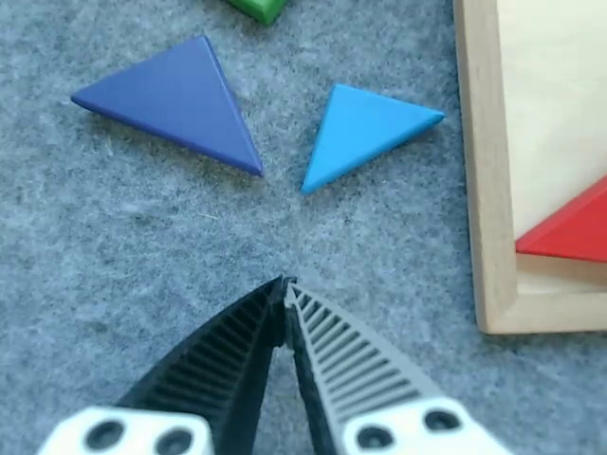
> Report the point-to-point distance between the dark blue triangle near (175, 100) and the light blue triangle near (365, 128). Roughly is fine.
6 cm
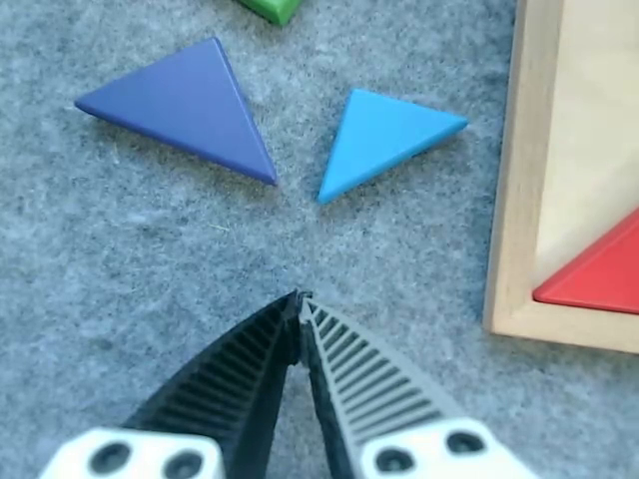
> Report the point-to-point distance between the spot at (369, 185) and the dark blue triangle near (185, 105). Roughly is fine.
6 cm
